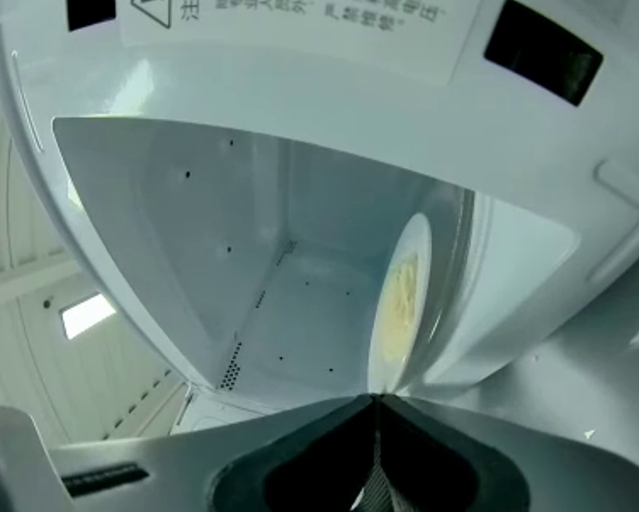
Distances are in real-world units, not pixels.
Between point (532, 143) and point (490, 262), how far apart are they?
0.071 m

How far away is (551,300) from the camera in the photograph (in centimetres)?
6.6

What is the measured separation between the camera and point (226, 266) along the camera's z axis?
0.867ft

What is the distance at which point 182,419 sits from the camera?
0.771 feet

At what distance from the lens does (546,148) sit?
0.124 ft

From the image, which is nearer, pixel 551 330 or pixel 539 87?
pixel 539 87

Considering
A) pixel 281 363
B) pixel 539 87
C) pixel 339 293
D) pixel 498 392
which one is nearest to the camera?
pixel 539 87

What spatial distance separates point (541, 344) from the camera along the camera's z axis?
3.82 inches

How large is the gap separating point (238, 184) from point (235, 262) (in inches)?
3.23

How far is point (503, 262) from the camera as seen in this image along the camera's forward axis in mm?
86

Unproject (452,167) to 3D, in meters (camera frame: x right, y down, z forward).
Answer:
(0.028, -0.019, 0.049)

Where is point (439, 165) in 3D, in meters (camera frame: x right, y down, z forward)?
(0.025, -0.020, 0.050)

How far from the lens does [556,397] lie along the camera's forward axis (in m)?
0.077

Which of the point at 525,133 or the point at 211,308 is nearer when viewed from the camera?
the point at 525,133

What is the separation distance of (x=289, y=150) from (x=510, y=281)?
30.0 cm

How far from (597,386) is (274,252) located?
1.238ft

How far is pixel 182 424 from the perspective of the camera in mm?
231
